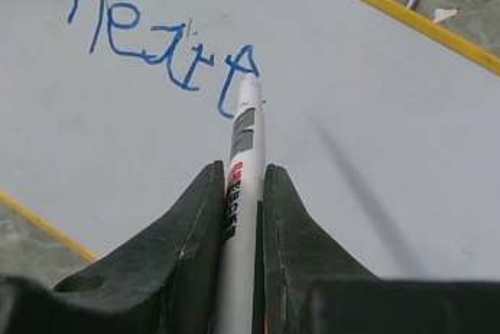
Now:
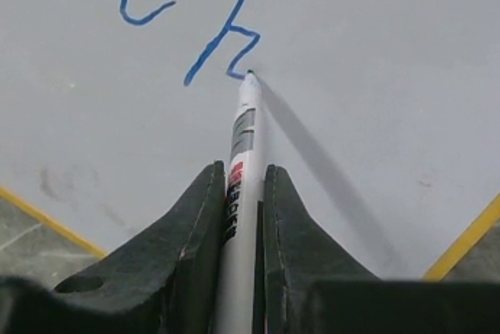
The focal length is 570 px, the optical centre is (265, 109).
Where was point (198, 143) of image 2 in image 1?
hidden
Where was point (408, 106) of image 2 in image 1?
[451, 201]
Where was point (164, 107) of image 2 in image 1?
hidden
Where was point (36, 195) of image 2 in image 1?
hidden
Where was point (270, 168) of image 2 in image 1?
on the gripper
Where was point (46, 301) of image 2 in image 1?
on the gripper
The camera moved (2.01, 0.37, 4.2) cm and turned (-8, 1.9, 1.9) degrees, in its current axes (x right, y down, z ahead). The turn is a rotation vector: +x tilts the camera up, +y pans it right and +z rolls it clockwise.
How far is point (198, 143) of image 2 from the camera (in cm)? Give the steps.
Same point in image 1: hidden, so can't triangulate
Estimated depth ≈ 23.6 cm
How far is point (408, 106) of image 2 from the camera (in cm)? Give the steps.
Same point in image 1: (451, 201)
Lens distortion: small
Corrected for the turn = (451, 201) rotated by (8, -1.9, -1.9) degrees = (430, 114)
Shift in x = 430 − 408 = 22 px
Pixels from centre = 430 − 265 = 165 px
Depth = (focal length × move right − pixels from centre × move ahead) ÷ shift = (570 × 2.01 − 165 × 4.2) ÷ 22 = (1145.7 − 693) ÷ 22 = 452.7 ÷ 22 = 20.6 cm
